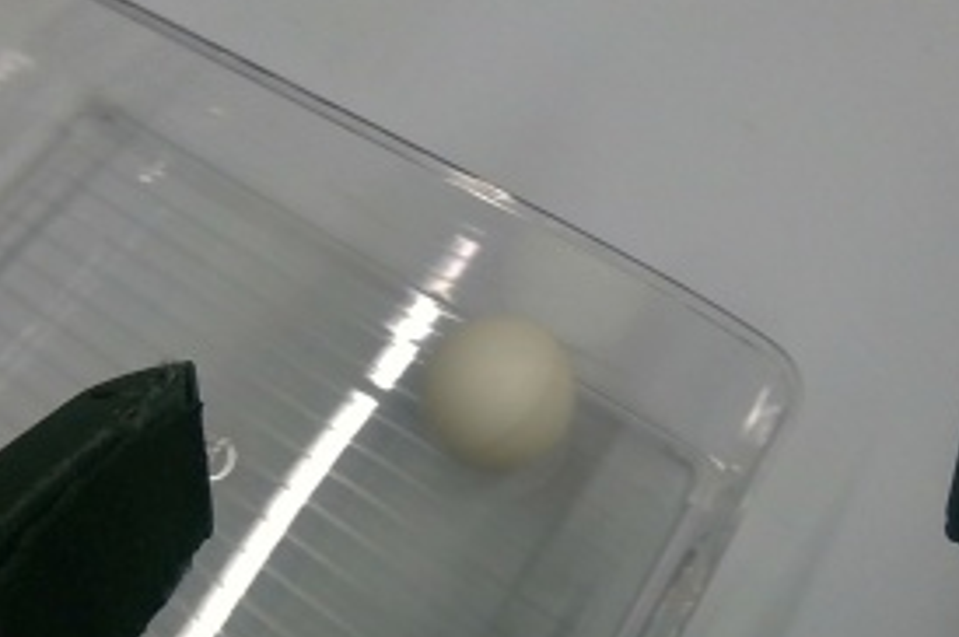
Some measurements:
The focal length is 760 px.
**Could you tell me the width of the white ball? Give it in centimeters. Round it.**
Around 4 cm.

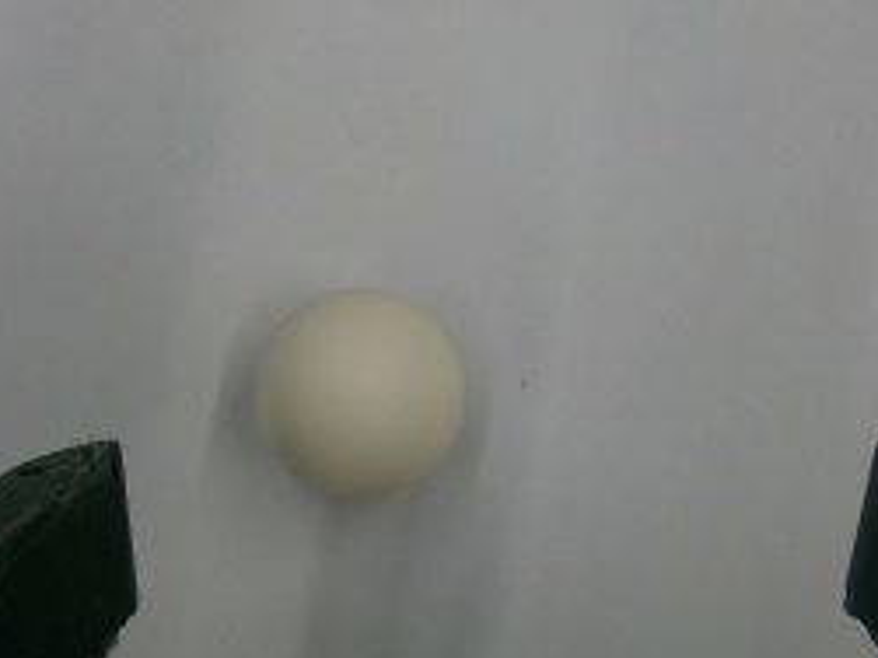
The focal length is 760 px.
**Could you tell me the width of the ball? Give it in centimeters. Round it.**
Around 4 cm.

